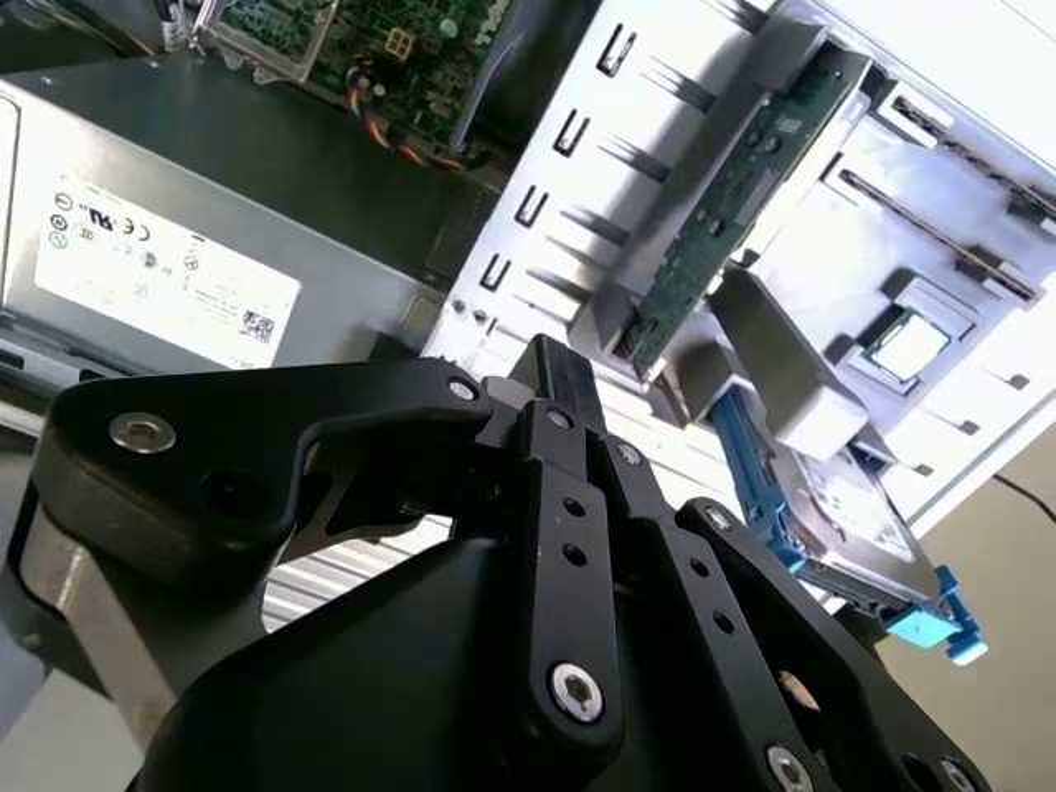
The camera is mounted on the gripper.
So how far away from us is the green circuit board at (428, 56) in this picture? 30.0 cm
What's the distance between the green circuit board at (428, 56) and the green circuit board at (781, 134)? 16.3 cm
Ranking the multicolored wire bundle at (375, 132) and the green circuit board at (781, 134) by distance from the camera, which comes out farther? the green circuit board
